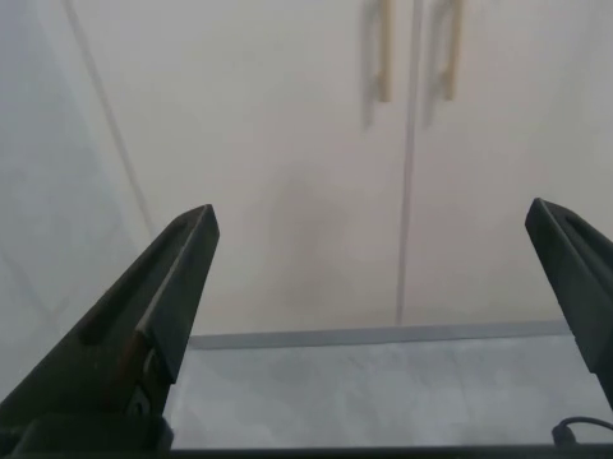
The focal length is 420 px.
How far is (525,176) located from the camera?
60.2 centimetres

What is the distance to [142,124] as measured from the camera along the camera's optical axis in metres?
0.58

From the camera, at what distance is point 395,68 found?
0.52m

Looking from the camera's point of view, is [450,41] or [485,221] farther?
[485,221]

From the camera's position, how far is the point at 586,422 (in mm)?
717

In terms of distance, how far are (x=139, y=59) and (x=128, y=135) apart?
0.355ft

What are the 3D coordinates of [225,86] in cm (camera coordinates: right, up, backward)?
(-10.4, 18.4, -54.7)

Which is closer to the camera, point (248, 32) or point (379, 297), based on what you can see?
point (248, 32)

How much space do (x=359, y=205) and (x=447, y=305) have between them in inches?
11.06

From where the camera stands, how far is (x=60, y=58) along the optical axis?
0.54m

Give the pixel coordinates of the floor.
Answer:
[382,381]

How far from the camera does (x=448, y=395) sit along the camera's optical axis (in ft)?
2.58

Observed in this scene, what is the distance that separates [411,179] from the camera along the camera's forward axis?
612 millimetres

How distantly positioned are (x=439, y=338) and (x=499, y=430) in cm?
20.9

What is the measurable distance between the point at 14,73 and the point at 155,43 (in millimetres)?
150

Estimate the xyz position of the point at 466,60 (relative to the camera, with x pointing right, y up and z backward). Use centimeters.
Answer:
(20.1, 21.3, -51.3)

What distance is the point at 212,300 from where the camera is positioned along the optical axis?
0.77 metres

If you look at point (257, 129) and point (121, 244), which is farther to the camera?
point (121, 244)
